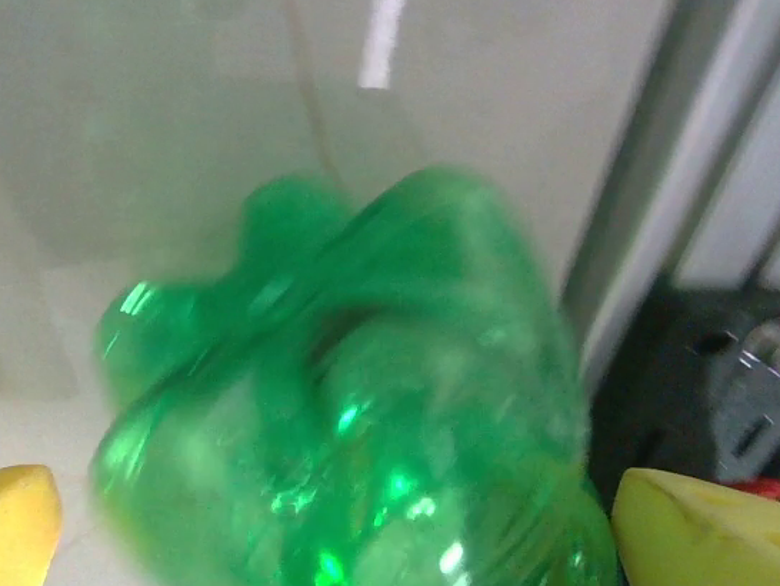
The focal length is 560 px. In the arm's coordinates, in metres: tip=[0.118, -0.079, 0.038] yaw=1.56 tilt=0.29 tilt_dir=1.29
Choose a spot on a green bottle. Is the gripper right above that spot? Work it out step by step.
Green bottle: pixel (340, 453)
Going straight down, the gripper lands at: (338, 496)
Gap right in the picture ≈ 0.001 m
Gap up in the picture ≈ 0.010 m
Picture right, in the arm's axes = (cos(yaw), sin(yaw)) = (cos(1.56), sin(1.56)) = (0.011, 1.000)
Picture up, in the arm's axes = (-sin(yaw), cos(yaw)) = (-1.000, 0.011)
Move = gap right · picture right + gap up · picture up = 0.001 · (0.011, 1.000) + 0.010 · (-1.000, 0.011) = (-0.010, 0.001) m
Goal = tip + move = (0.118, -0.079) + (-0.010, 0.001) = (0.108, -0.078) m
Distance to move = √((-0.010)² + 0.001²) = 0.010 m
Lined up (within 0.02 m)? 0.010 < 0.02, so yes
